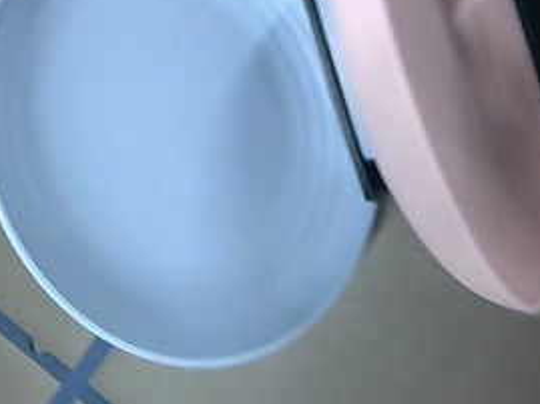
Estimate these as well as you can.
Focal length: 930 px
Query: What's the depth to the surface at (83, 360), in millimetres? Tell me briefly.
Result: Roughly 504 millimeters.
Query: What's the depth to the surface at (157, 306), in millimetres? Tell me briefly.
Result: Somewhere near 413 millimeters.
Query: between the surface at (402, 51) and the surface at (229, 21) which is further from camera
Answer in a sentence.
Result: The surface at (229, 21), it's more distant.
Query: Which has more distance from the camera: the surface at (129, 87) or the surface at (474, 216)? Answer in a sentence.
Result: The surface at (129, 87) is deeper.
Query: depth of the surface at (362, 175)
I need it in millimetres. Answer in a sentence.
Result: Its depth is about 422 millimeters.
